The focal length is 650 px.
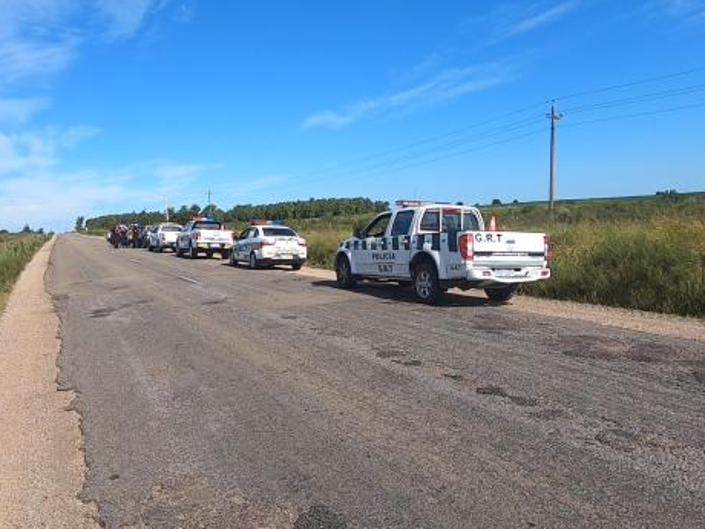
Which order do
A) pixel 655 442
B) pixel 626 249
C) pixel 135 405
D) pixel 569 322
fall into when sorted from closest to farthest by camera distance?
pixel 655 442 < pixel 135 405 < pixel 569 322 < pixel 626 249

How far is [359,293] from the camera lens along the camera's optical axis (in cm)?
1431

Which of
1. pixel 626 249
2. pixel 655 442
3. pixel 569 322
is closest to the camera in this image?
pixel 655 442

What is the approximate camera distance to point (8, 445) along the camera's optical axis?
5.11m

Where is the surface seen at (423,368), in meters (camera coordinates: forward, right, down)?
(6.98, 0.74, 1.10)

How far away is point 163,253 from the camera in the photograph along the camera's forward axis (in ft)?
123

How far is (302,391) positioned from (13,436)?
2.55m

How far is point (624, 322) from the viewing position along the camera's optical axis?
31.8 ft

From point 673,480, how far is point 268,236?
1963cm

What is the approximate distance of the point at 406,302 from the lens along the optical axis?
12.5 m

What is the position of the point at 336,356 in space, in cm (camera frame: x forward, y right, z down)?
(773, -20, 108)

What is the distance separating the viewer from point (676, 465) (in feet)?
14.0

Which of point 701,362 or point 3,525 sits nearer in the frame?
point 3,525

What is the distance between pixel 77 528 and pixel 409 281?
393 inches

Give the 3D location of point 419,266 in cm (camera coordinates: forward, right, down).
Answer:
(1267, 126, 3)

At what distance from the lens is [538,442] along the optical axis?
15.6 feet

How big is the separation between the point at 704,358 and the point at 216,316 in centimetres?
724

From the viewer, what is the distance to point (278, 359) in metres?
7.66

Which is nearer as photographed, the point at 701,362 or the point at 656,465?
the point at 656,465

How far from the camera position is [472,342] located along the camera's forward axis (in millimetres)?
8310

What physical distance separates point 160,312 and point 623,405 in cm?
883

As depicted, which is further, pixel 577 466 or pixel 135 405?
pixel 135 405

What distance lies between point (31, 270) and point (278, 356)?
78.3ft
